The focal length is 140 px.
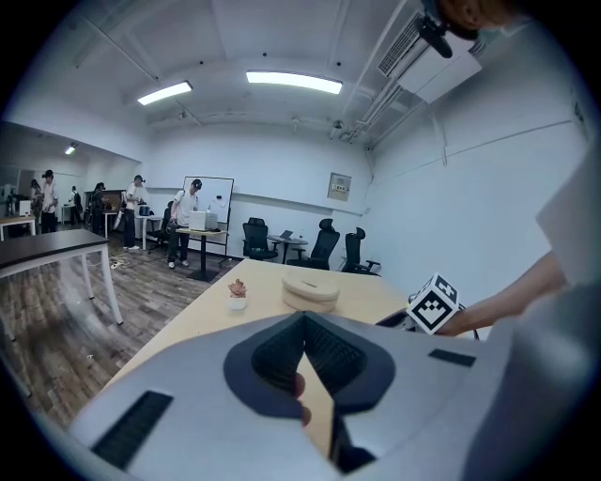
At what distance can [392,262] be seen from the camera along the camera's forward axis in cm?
189.9

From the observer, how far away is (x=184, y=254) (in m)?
2.12

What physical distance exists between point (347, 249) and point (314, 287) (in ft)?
5.56

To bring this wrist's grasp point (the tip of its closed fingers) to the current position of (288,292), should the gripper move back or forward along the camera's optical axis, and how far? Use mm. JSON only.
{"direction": "forward", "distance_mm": 361}

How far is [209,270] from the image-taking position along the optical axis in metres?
2.15

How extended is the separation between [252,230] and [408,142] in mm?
3095

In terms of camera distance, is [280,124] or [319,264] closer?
[319,264]

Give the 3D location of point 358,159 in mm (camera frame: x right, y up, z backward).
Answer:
(1253, 1806, -2703)

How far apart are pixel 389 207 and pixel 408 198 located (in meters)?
0.44

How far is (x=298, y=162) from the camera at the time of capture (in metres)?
2.66

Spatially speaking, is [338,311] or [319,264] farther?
[319,264]

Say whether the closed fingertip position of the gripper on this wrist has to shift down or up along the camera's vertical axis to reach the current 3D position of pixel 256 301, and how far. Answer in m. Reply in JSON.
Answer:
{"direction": "down", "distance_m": 0.152}

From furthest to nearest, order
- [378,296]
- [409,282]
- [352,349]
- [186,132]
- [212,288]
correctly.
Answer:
[186,132], [409,282], [378,296], [212,288], [352,349]

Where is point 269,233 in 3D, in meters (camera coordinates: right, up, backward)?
(-0.660, 0.181, -2.915)

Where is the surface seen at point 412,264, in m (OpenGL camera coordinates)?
(1.431, -0.286, -1.524)

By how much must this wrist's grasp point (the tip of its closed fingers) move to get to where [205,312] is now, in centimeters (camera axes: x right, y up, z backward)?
(-28.0, -14.7, -22.5)

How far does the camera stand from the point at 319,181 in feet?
9.01

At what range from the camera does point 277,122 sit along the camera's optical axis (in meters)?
2.43

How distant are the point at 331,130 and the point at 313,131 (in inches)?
18.32

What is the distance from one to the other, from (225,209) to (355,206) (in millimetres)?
2644

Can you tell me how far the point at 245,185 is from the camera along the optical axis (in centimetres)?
266.6

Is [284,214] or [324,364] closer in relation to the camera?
[324,364]

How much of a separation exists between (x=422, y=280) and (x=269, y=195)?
2834mm

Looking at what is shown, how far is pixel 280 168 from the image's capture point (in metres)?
2.66

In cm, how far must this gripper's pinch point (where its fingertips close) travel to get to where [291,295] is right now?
37.7

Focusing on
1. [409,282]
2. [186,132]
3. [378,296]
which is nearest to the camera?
[378,296]

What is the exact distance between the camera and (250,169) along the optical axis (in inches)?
103.28
